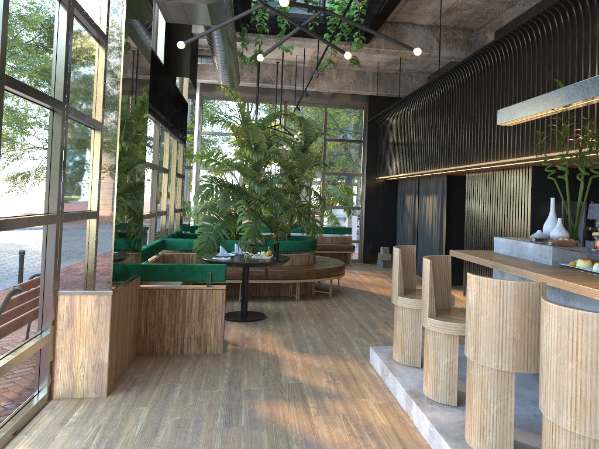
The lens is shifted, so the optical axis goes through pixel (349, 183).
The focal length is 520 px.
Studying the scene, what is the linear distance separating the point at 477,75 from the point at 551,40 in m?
1.71

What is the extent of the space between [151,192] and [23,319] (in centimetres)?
430

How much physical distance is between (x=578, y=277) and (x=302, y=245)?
17.0ft

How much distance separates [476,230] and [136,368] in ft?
17.6

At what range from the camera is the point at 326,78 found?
38.3 feet

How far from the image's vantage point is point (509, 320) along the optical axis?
9.07 feet

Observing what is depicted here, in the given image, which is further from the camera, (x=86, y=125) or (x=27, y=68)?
(x=86, y=125)

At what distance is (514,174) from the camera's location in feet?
23.0

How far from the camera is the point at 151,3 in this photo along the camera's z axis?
4.87 meters

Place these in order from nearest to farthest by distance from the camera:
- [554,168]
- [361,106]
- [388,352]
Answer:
1. [388,352]
2. [554,168]
3. [361,106]

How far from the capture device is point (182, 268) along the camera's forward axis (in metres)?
4.95

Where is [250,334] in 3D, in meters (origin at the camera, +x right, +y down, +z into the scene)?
(-1.07, 1.66, 5.69)

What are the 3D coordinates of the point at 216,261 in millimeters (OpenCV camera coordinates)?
(-1541, 913, 6028)

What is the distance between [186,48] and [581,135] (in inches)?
227

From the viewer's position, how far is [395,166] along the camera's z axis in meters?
11.0

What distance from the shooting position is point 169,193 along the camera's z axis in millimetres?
7776

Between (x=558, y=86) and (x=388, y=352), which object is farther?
(x=558, y=86)

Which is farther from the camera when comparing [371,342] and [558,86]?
[371,342]

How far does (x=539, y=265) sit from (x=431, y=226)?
5804 mm

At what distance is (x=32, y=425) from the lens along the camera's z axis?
333 cm

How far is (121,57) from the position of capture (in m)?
3.91

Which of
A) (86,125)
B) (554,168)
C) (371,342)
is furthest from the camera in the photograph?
(554,168)

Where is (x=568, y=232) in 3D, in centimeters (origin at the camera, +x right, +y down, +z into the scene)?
(182, 41, 430)
